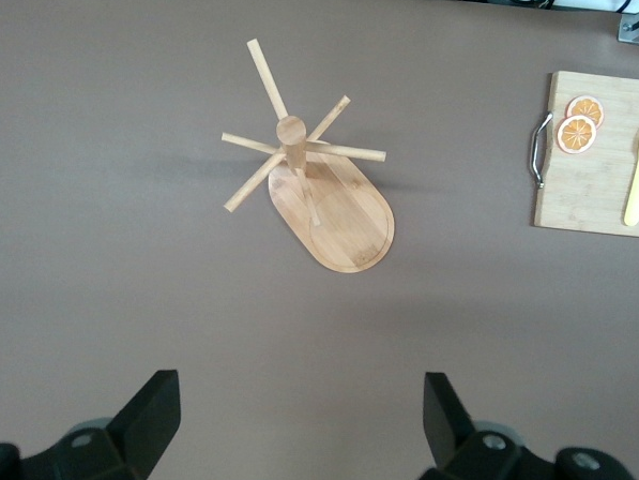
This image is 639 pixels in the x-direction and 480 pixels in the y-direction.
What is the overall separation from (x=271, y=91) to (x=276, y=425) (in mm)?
513

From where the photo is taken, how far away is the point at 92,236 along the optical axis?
62.6cm

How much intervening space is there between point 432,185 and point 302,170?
235 millimetres

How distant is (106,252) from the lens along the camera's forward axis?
62.8 centimetres

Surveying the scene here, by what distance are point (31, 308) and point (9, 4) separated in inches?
17.37

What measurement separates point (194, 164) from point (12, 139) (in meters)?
0.266

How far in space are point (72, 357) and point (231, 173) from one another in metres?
0.372

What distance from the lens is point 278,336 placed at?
0.645 meters

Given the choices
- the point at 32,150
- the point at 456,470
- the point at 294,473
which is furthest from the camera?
the point at 294,473

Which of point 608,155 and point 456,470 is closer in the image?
point 456,470

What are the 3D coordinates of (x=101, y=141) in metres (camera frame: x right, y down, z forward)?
(-0.324, -0.146, 0.618)

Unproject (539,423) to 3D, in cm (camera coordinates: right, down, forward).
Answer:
(36.2, 30.1, 66.8)

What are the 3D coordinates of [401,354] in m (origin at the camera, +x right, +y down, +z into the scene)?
(0.130, 0.180, 0.653)

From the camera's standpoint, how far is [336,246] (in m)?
0.631

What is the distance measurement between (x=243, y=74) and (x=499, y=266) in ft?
1.616

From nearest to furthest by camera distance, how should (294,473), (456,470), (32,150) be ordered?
(456,470) → (32,150) → (294,473)

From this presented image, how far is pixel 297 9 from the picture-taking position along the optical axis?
0.616 m

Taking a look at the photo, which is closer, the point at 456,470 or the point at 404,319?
the point at 456,470

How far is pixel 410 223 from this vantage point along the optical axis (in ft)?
2.102

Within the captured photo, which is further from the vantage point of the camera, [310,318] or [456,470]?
[310,318]

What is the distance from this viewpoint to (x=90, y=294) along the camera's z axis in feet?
2.071

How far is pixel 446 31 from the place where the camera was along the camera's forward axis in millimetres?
624

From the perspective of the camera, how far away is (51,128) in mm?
614
